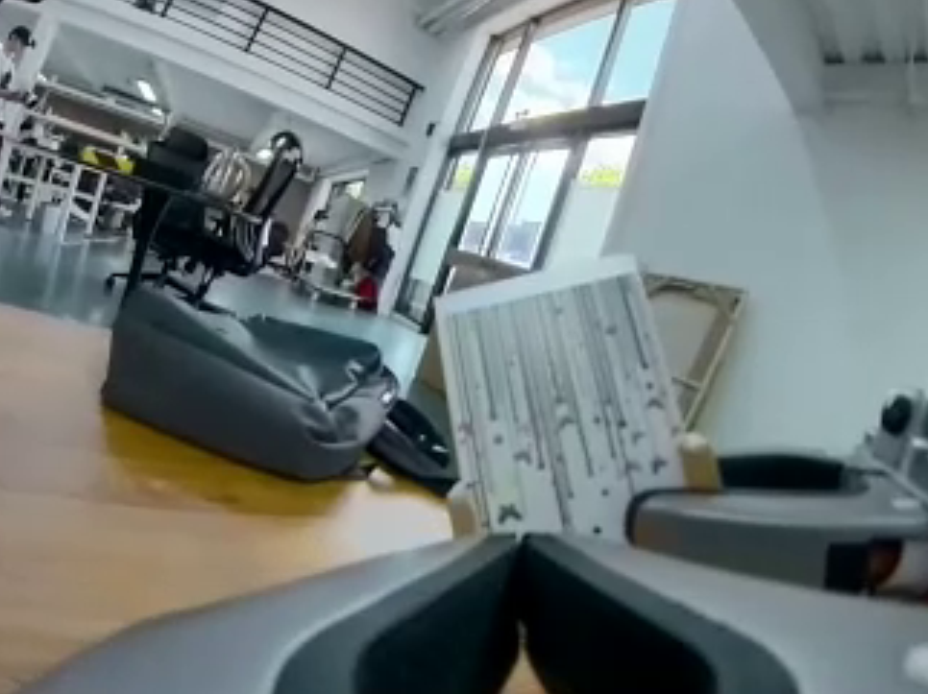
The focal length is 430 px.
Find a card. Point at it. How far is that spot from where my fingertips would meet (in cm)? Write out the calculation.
Where the fingertips would meet: pixel (536, 521), depth ≈ 11.0 cm
Card: pixel (566, 404), depth ≈ 16.0 cm
Ahead = object depth - fingertip depth = 16.0 - 11.0 = 5.0 cm
Right of the fingertips ≈ 1.4 cm
Down from the fingertips ≈ -2.2 cm
Total distance = sqrt(ahead^2 + right^2 + down^2) = sqrt(5.0^2 + 1.4^2 + (-2.2)^2) = 5.6 cm
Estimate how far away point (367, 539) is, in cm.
35.1
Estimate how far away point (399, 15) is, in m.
5.163
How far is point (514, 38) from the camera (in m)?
4.954
